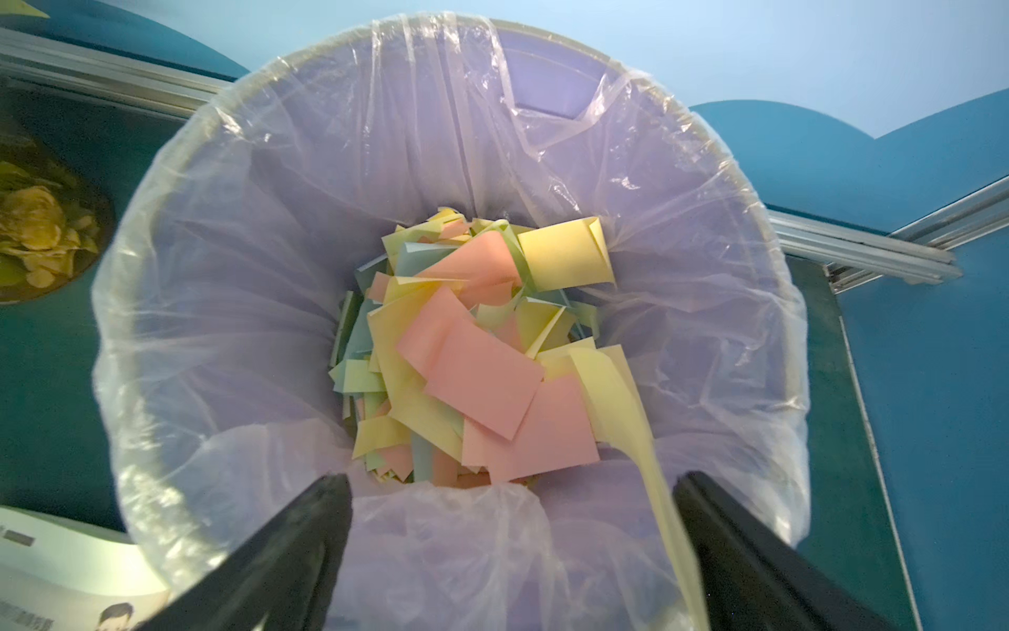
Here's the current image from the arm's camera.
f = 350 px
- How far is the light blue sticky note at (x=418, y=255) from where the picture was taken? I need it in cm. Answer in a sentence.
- The light blue sticky note at (x=418, y=255) is at a depth of 24.5 centimetres.
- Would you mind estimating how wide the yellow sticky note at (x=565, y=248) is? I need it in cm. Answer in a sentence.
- The breadth of the yellow sticky note at (x=565, y=248) is about 5.9 centimetres.
